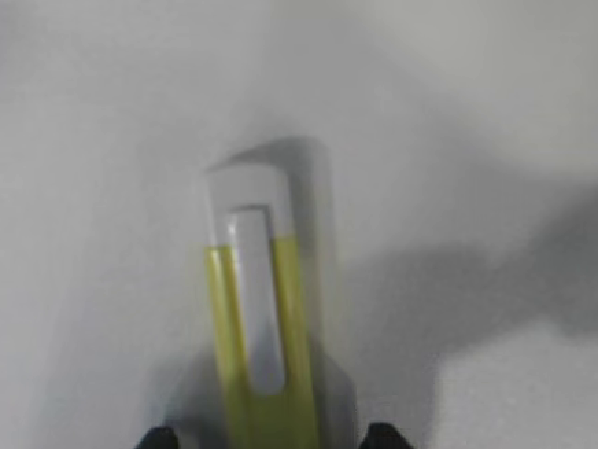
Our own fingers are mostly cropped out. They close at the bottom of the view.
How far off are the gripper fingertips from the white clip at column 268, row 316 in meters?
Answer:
0.027 meters.
